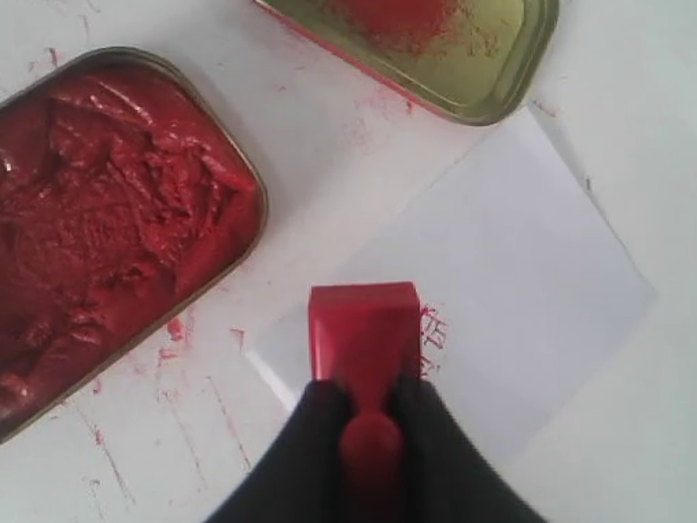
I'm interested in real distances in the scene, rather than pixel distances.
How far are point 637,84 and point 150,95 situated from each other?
0.707 ft

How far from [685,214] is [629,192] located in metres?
0.03

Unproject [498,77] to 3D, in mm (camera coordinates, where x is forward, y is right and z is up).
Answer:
(283, 63, 78)

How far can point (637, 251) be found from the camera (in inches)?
11.88

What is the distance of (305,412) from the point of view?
10.2cm

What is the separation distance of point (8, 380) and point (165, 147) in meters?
0.09

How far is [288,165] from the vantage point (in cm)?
25.5

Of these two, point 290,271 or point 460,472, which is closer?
point 460,472

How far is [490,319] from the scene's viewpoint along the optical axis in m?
0.28

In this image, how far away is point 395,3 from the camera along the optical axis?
0.892ft

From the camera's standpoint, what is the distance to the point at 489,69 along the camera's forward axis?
0.28 meters

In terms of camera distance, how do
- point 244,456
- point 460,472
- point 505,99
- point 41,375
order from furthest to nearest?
point 505,99
point 244,456
point 41,375
point 460,472

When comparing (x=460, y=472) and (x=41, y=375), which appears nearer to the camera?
(x=460, y=472)

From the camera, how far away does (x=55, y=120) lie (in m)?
0.22

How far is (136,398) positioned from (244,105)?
0.366 ft

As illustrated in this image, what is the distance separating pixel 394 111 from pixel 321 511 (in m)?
0.21

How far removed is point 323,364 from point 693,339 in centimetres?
25.2

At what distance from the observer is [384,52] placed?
0.27m

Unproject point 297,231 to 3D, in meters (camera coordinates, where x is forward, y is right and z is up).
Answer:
(0.254, -0.019, 0.011)

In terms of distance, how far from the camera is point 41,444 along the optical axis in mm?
224

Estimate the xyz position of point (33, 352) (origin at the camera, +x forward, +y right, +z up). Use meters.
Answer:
(0.215, -0.099, -0.028)

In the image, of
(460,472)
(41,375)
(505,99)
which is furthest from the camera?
(505,99)
